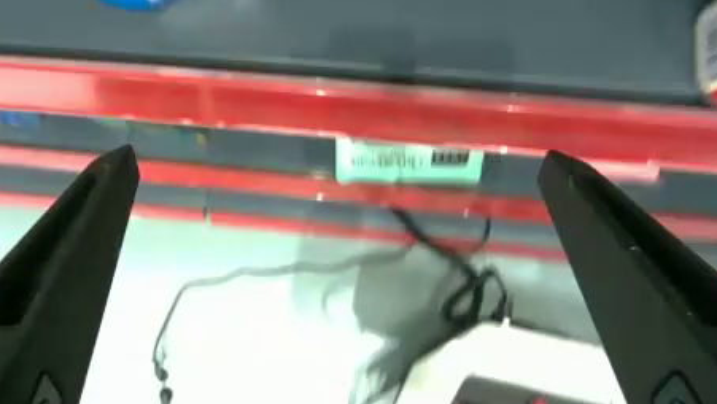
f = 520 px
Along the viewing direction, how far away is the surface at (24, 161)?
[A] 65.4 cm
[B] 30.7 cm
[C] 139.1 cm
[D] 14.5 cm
[A]

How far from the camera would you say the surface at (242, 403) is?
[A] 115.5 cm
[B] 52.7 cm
[A]

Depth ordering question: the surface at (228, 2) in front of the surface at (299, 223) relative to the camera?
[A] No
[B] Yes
[B]

